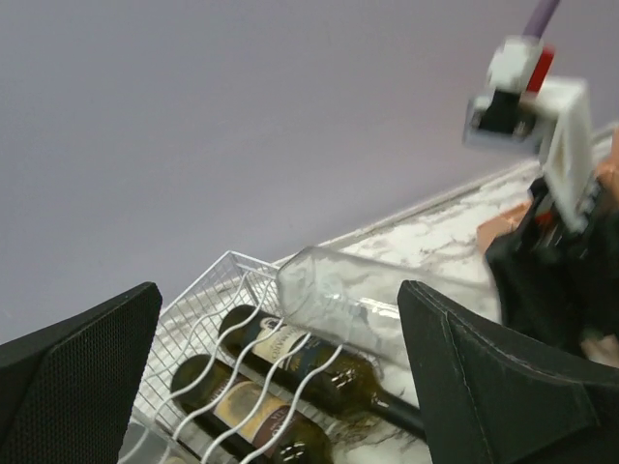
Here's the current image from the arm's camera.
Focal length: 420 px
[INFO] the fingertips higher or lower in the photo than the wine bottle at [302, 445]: higher
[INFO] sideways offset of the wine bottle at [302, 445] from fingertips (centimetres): 1.1 to the right
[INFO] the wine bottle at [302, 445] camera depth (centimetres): 39.6
